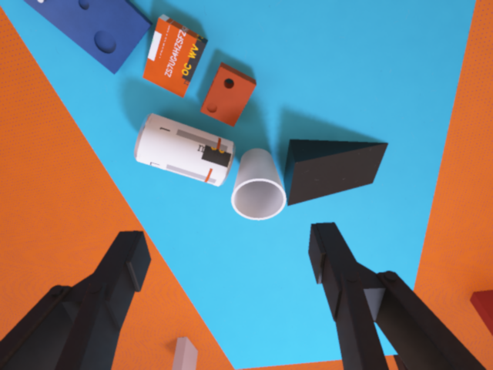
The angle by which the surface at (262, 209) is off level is 83 deg.
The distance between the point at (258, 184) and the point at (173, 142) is 0.15 m.
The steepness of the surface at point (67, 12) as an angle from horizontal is 0 deg.
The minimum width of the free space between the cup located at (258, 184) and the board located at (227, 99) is 0.05 m.
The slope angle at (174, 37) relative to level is 15 deg.
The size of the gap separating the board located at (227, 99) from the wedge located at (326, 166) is 0.08 m.
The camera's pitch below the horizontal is 52 deg.
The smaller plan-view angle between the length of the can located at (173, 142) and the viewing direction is 68 deg.
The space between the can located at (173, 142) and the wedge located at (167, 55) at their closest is 0.03 m.
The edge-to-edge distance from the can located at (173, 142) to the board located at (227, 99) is 0.02 m.
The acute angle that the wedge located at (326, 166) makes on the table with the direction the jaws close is 4 deg.
